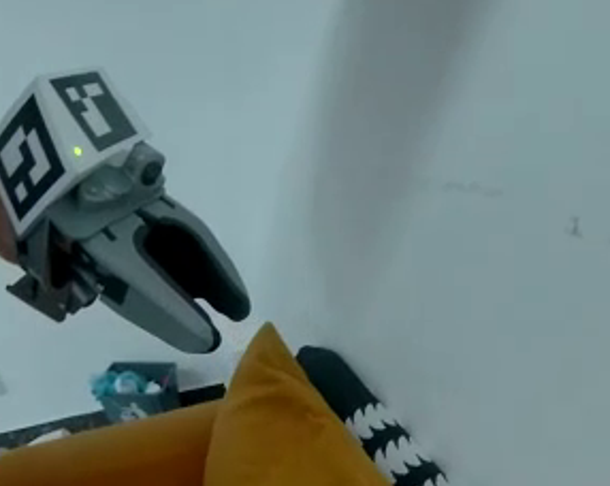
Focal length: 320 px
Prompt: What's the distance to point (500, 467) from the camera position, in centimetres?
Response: 22.0cm

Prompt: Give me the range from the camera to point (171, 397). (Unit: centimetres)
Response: 103.8cm

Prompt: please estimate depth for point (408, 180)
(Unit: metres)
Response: 0.359m

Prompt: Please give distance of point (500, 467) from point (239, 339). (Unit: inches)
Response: 37.9in

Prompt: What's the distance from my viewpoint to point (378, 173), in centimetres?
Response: 40.6cm

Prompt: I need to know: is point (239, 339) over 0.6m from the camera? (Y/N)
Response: Y

